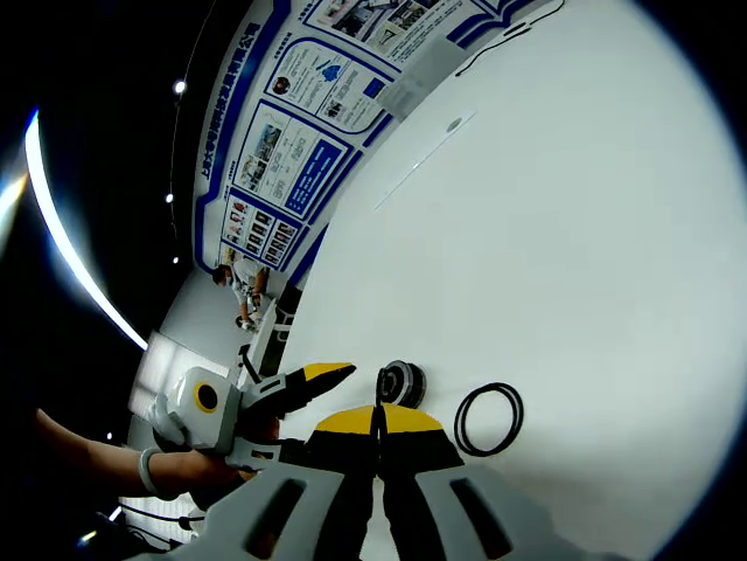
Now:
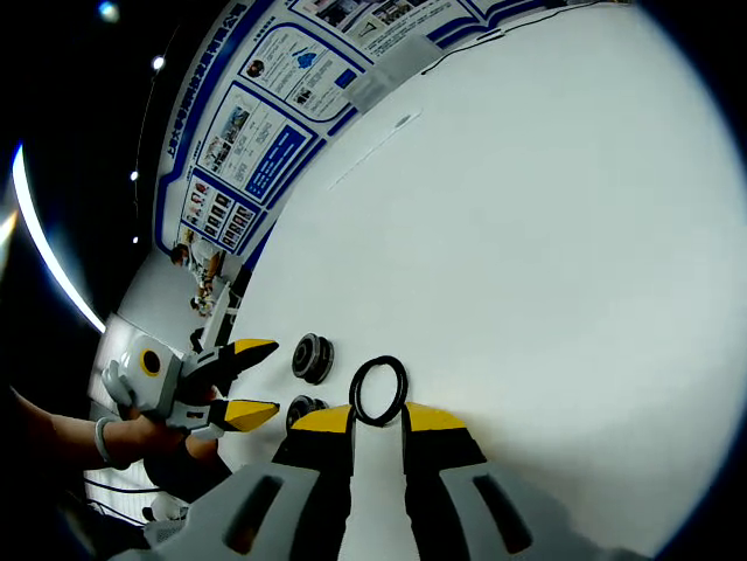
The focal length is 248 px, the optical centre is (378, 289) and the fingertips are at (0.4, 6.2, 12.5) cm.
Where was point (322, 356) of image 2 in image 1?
[415, 384]
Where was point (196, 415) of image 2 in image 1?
[264, 455]
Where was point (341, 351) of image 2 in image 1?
[435, 377]
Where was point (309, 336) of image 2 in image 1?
[397, 363]
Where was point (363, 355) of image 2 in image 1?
[466, 383]
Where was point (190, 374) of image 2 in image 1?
[252, 405]
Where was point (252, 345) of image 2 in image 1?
[325, 370]
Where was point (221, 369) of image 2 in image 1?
[287, 398]
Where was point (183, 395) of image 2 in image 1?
[245, 428]
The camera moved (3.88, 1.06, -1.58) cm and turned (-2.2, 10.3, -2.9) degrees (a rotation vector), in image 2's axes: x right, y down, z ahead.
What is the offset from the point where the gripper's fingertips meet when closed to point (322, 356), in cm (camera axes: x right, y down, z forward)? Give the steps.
In image 1: (415, 384)
Lens distortion: too large to triangulate
Estimated depth ~ 19.7 cm
Right of the camera ~ -4.6 cm
Down from the camera ~ 5.6 cm
Offset = (right, down, depth) - fingertips = (-4.6, 5.6, 19.7) - (0.4, 6.2, 12.5) = (-5.0, -0.6, 7.2) cm
Between the fingers? no
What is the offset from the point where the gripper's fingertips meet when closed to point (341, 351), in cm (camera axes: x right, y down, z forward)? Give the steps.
In image 1: (435, 377)
Lens distortion: too large to triangulate
Estimated depth ~ 20.0 cm
Right of the camera ~ -3.1 cm
Down from the camera ~ 5.2 cm
Offset = (right, down, depth) - fingertips = (-3.1, 5.2, 20.0) - (0.4, 6.2, 12.5) = (-3.5, -1.0, 7.5) cm
Between the fingers? no
